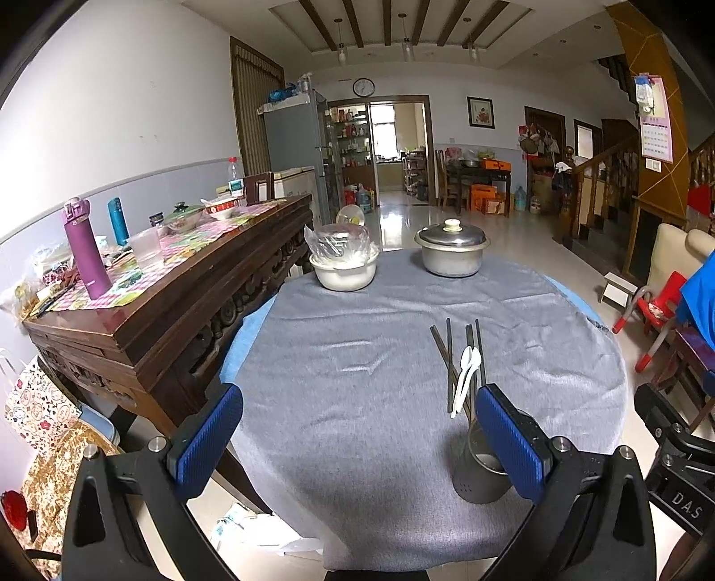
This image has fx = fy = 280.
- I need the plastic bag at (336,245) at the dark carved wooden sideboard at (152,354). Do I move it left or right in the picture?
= left
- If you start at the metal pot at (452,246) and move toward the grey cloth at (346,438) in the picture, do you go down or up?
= down
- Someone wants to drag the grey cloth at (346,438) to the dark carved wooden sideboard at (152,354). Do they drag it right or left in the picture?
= left
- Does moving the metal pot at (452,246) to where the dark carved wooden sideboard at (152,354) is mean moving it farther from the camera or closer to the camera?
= closer
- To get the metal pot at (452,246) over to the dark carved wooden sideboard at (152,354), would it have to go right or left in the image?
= left
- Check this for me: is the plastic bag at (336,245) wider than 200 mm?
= No
